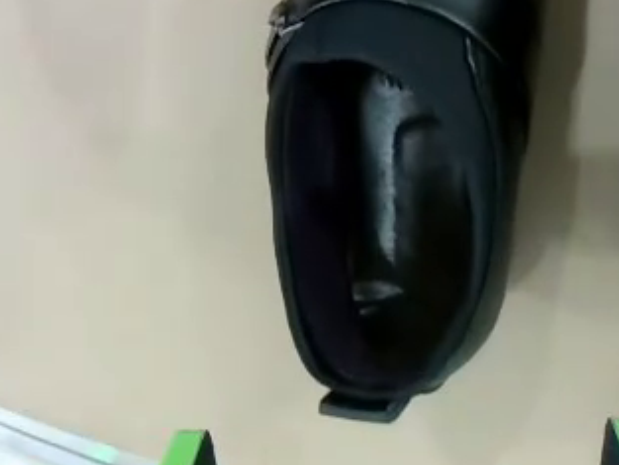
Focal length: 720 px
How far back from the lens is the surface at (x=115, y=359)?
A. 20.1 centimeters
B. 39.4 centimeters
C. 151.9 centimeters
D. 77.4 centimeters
B
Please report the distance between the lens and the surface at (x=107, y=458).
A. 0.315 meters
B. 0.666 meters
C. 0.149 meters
B
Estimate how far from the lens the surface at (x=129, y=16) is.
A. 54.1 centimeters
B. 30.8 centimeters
B
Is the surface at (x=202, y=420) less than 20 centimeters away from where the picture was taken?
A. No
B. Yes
A
